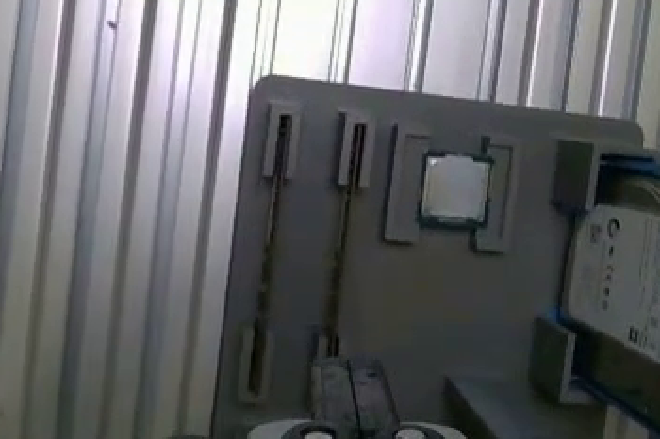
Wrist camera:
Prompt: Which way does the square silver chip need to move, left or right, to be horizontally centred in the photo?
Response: left

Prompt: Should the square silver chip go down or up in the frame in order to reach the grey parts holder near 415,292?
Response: down

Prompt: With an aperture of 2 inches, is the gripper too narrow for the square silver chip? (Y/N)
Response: N

